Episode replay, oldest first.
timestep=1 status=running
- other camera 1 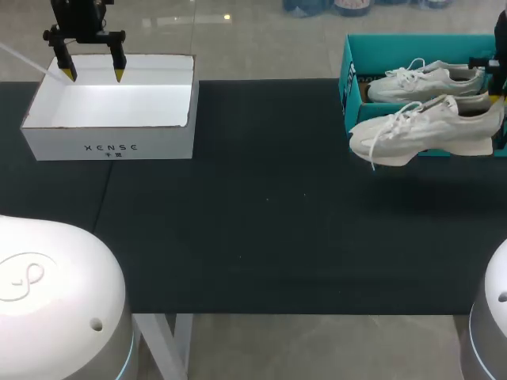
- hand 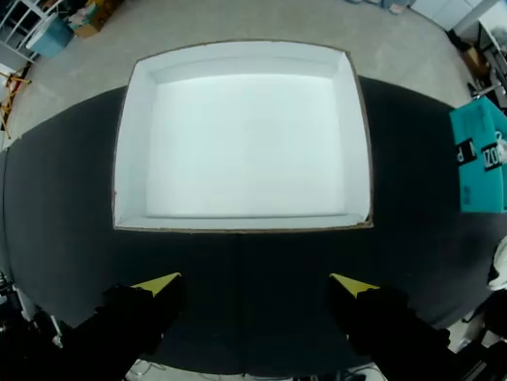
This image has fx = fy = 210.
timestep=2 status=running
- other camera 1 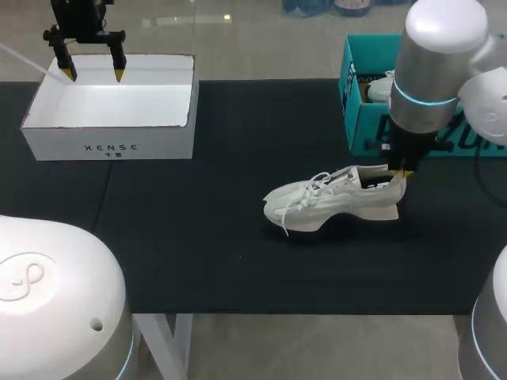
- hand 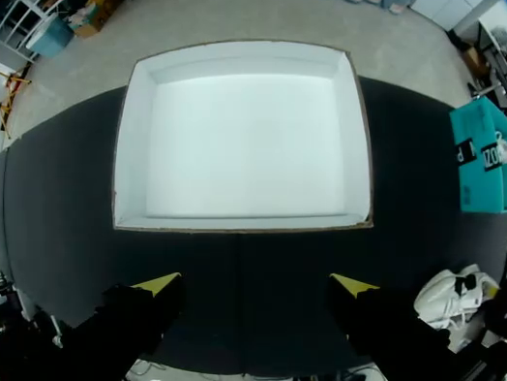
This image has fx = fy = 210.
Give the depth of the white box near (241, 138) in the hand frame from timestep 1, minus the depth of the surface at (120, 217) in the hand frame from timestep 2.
9.2 cm.

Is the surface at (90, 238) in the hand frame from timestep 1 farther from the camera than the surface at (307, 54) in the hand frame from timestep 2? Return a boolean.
True

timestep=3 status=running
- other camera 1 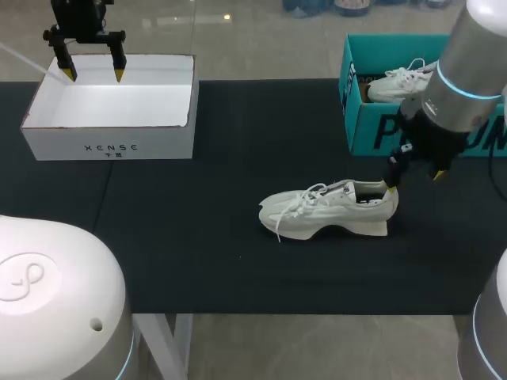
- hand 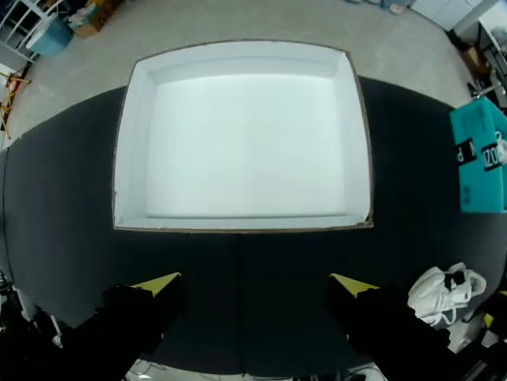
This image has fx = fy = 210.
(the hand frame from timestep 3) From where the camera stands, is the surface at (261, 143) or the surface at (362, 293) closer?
The surface at (362, 293).

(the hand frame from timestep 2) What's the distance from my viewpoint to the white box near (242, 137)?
35.6 cm.

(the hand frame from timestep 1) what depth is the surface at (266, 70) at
35.0 cm.

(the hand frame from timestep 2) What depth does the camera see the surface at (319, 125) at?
35.4 cm.

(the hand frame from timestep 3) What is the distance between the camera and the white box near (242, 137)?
35.6 cm.

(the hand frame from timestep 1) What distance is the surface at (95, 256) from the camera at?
35.5 cm.

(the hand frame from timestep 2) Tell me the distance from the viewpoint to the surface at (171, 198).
35.4 cm.

